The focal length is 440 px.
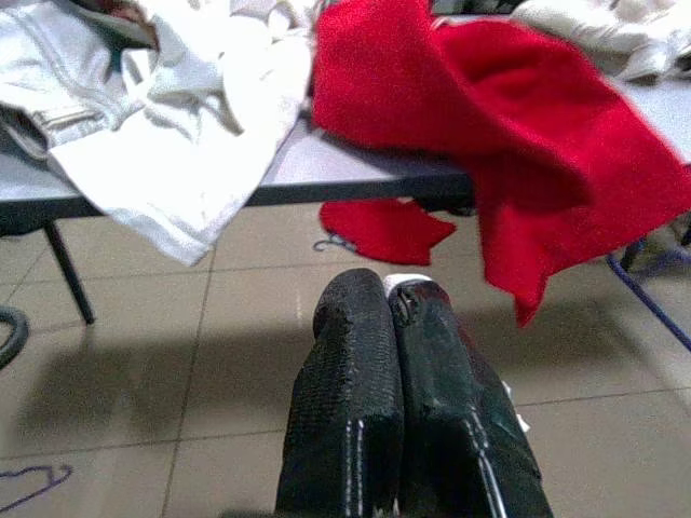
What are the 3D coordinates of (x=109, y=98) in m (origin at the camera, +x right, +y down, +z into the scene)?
(-0.169, -0.115, 0.311)

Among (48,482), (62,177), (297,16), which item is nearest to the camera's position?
(62,177)

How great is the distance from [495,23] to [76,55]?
30.5 centimetres

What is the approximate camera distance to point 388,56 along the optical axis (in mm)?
267

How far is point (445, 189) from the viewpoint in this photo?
293mm

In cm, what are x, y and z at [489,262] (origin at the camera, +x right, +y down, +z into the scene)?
(9.7, 0.2, 30.0)

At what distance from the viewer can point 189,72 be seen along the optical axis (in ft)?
0.98

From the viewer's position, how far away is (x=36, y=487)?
0.81 m

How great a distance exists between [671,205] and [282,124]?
0.28 meters

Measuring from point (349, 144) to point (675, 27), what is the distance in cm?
44.0

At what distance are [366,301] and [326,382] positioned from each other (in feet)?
0.06

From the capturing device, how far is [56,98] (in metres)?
0.30

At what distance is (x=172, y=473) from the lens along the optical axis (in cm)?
83.6

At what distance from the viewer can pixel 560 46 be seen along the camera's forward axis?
29.6 cm

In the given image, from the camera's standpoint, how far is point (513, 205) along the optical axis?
0.935 feet

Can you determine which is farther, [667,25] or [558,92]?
[667,25]

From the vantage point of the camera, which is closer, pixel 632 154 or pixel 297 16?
pixel 632 154

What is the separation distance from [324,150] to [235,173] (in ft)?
0.25

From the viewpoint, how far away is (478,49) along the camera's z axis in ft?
0.94

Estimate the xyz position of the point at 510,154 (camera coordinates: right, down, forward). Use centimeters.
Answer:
(9.8, -6.3, 26.3)

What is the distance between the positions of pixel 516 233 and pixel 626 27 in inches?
14.99

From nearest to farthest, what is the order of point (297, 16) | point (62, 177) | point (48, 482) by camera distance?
point (62, 177) → point (297, 16) → point (48, 482)

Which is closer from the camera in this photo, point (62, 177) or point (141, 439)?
point (62, 177)
